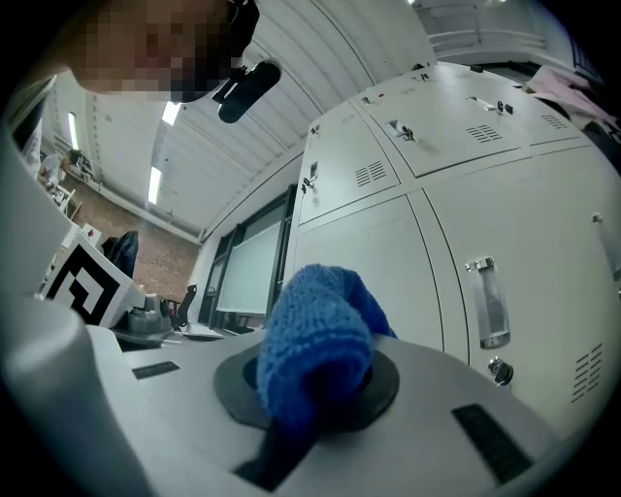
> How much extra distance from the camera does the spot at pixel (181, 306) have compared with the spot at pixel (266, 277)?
My estimate is 0.38 meters.
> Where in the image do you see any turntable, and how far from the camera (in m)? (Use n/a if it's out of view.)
n/a
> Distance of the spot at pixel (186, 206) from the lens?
Looks like 2.82 meters.
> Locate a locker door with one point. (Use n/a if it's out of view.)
(389, 253)
